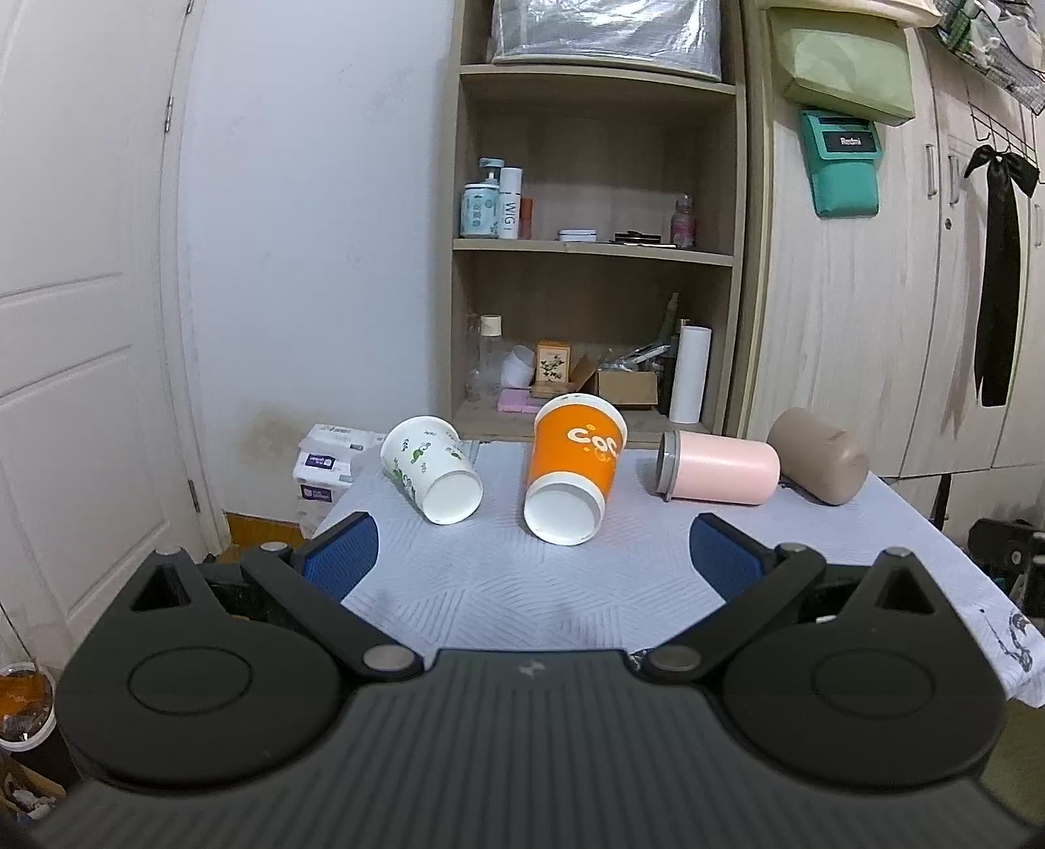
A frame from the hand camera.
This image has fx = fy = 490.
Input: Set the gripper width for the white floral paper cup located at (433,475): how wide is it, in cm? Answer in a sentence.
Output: The white floral paper cup located at (433,475) measures 6.3 centimeters across.
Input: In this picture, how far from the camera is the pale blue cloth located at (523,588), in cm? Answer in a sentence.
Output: Along the camera's viewing axis, the pale blue cloth located at (523,588) is 31.5 centimeters out.
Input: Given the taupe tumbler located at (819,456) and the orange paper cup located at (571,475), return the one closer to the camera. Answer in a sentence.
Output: Of the taupe tumbler located at (819,456) and the orange paper cup located at (571,475), the one in front from the camera's view is the orange paper cup.
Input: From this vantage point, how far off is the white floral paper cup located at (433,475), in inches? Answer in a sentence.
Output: The white floral paper cup located at (433,475) has a depth from the camera of 14.5 inches.
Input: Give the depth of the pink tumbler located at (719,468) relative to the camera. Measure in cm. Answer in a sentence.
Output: The distance between the lens and the pink tumbler located at (719,468) is 41.5 centimeters.
